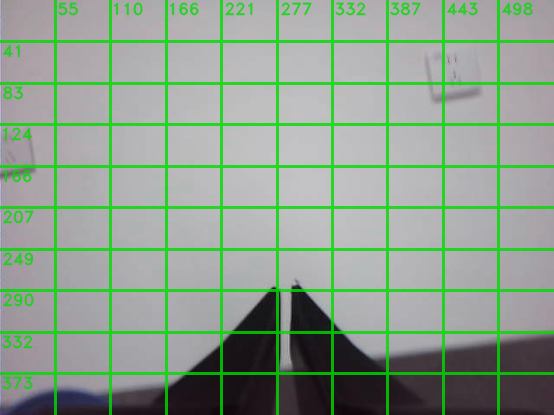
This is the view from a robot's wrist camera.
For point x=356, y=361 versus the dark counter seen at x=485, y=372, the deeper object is the dark counter seen at x=485, y=372.
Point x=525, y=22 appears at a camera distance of 716 millimetres.
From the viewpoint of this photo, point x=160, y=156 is 758 millimetres away.
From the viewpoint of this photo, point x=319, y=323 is 94 millimetres away.
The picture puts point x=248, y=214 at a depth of 747 millimetres.
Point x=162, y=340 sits 767 millimetres from the camera.
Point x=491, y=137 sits 717 millimetres from the camera.
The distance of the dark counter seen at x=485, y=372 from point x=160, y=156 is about 674 millimetres.
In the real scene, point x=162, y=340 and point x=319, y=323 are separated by 754 millimetres, point to point.
